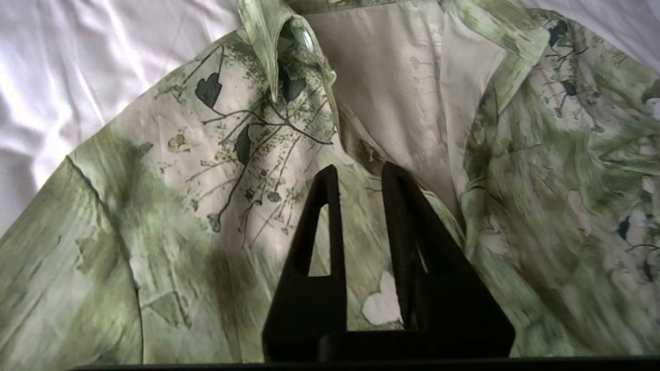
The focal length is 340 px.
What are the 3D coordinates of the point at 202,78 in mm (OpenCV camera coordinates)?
(-86, -76, 228)

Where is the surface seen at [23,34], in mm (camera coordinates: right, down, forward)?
(-203, -103, 223)

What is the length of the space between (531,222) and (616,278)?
9.7 cm

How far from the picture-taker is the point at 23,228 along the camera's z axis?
17.1 centimetres

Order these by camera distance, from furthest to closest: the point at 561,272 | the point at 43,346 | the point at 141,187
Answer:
the point at 561,272, the point at 141,187, the point at 43,346

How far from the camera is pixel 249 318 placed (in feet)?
0.648

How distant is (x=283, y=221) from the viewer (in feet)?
0.732

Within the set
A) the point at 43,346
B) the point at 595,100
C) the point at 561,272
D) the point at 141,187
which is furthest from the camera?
the point at 595,100

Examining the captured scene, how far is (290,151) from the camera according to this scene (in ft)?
0.775

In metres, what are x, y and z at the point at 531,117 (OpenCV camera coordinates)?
(0.191, -0.068, 0.315)

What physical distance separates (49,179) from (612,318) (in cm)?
41.7

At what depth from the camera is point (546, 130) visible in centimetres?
31.6

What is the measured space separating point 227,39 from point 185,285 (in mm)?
171

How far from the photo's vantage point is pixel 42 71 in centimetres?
21.9

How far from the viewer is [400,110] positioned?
268mm

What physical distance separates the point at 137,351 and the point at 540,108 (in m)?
0.371

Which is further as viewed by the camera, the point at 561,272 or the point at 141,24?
the point at 561,272

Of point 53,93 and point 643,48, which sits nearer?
point 53,93

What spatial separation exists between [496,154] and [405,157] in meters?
0.100

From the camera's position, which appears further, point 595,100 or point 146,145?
point 595,100

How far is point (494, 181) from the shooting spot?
288mm

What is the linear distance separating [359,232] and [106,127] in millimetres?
171

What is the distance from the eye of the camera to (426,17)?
305mm
